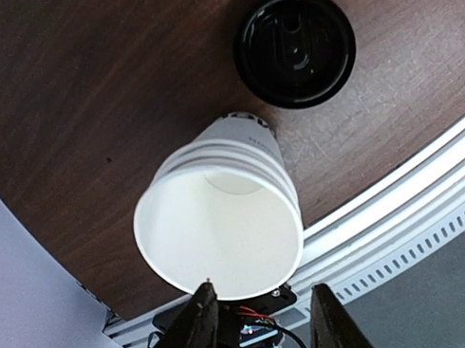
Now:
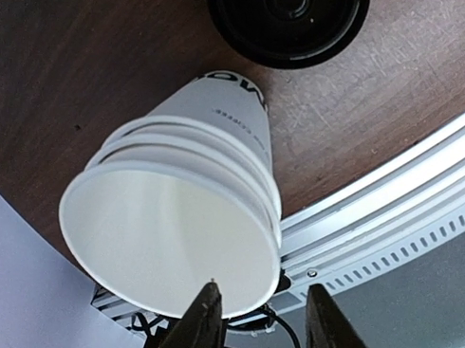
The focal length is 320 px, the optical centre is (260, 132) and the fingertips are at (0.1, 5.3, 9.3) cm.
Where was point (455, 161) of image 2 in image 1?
[433, 180]
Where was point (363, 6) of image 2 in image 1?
[351, 58]
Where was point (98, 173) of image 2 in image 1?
[169, 178]
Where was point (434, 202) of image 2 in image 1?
[419, 216]
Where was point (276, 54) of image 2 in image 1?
[284, 97]
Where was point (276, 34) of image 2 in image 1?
[284, 82]
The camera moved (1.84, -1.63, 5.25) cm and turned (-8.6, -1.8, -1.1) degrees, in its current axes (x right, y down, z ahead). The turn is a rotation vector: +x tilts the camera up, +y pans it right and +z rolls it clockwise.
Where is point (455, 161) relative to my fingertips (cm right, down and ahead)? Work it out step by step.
Same point in image 1: (433, 180)
Lens distortion: too large to triangulate
Depth by eye ≈ 23.7 cm
Right of the camera ≈ 16.5 cm
Down from the camera ≈ 2.5 cm
From the fingertips = (right, down, depth) − fingertips = (16.5, 2.5, 23.7) − (0.1, 5.3, 9.3) = (16.4, -2.8, 14.4) cm
Between the fingers? no
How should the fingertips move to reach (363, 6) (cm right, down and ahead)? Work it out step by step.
Same point in image 1: (351, 58)
Lens distortion: too large to triangulate
Depth by eye ≈ 15.8 cm
Right of the camera ≈ 5.6 cm
Down from the camera ≈ -6.9 cm
From the fingertips = (right, down, depth) − fingertips = (5.6, -6.9, 15.8) − (0.1, 5.3, 9.3) = (5.5, -12.2, 6.5) cm
Between the fingers? no
